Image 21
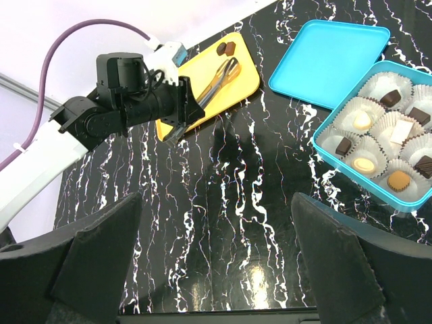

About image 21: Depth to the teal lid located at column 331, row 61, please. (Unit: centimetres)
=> 54.5 cm
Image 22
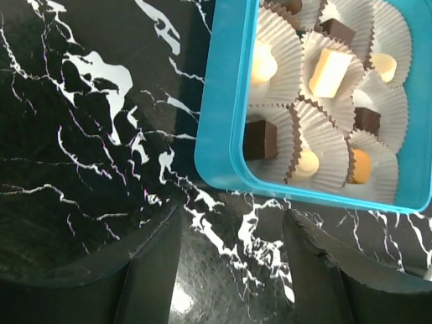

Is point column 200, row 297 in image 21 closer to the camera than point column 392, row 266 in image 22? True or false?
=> false
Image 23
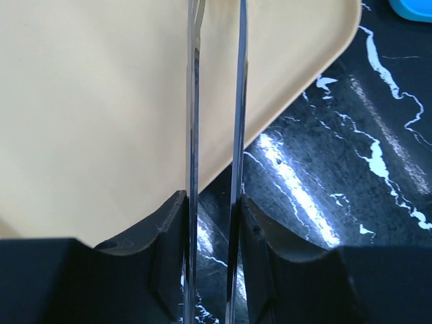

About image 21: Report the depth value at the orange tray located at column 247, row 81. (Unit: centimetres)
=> 63.6 cm
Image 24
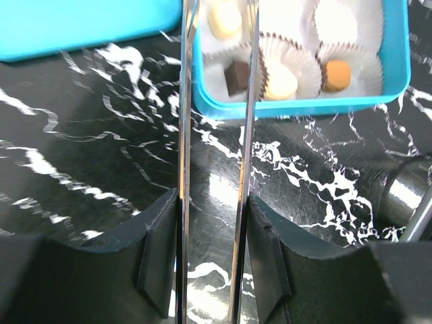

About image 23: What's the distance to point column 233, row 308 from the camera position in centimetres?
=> 21.3 cm
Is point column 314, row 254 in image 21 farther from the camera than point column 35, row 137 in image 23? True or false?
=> false
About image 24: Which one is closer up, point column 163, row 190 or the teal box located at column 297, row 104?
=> the teal box located at column 297, row 104
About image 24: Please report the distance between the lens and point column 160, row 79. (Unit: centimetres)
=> 25.4 cm
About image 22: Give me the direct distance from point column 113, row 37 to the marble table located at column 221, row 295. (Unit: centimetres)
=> 18.4 cm
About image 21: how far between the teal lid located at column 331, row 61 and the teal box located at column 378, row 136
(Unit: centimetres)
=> 20.5 cm
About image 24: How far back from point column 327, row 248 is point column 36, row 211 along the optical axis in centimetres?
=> 16.8 cm
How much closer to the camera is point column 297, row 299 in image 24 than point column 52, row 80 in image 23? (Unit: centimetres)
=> 13.1 cm
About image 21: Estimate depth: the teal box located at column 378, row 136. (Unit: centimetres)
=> 43.2 cm
